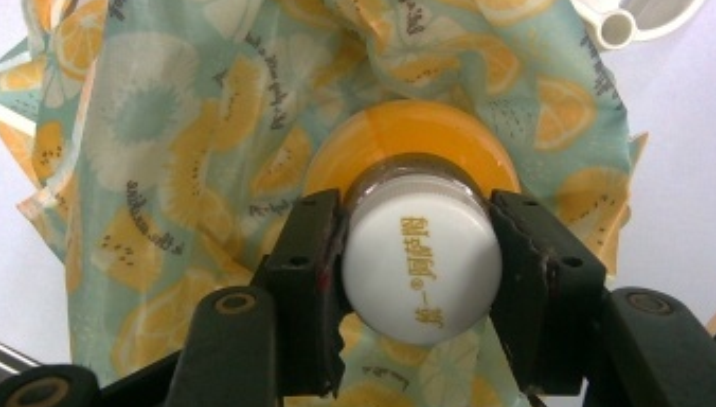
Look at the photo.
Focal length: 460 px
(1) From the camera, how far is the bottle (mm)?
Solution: Looking through the camera, the bottle is about 90mm away.
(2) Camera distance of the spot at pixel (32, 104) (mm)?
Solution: Seen from the camera, the spot at pixel (32, 104) lies at a depth of 236mm.
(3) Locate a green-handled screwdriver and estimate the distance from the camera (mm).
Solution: I can't tell, because I don't see any green-handled screwdriver.
